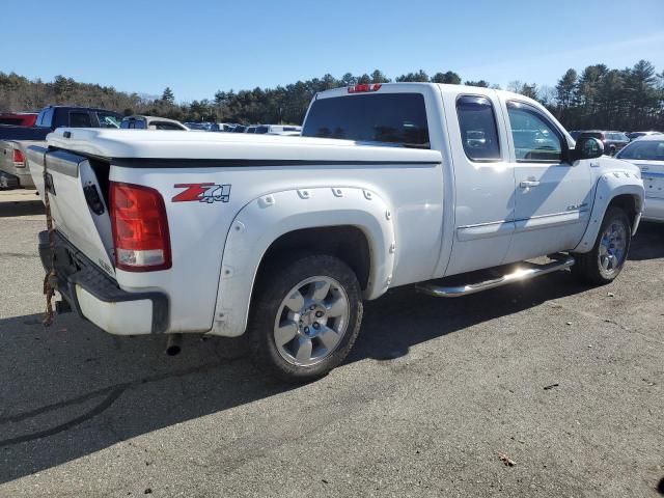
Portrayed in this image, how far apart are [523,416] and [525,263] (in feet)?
11.1

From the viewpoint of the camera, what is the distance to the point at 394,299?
5.34 m

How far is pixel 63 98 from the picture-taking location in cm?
6212

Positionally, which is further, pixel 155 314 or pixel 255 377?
pixel 255 377

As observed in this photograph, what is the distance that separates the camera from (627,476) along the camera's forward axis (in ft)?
8.83

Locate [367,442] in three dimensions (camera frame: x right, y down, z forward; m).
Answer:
(0.20, 1.07, 2.88)

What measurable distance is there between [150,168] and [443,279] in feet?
11.8

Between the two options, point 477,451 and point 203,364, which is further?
point 203,364

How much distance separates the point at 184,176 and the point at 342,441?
1.66 metres

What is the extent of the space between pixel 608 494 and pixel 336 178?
2209mm

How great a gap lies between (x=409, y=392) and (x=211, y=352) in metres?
1.50

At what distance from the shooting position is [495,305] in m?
5.25

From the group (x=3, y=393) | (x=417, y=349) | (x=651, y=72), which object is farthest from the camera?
(x=651, y=72)

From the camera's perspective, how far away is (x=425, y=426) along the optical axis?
305 cm

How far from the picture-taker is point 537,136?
4895 mm

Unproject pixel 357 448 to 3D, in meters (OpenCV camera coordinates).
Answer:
(0.14, 1.08, 2.82)

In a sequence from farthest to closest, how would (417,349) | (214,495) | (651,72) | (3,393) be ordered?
(651,72) → (417,349) → (3,393) → (214,495)

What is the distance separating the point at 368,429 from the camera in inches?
118

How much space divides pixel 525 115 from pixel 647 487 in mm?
3294

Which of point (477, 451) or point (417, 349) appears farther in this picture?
point (417, 349)

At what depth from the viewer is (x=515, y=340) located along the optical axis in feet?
14.3

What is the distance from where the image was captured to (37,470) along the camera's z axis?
99.8 inches

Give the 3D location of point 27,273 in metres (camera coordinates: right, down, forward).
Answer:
(-3.33, 0.27, 5.71)
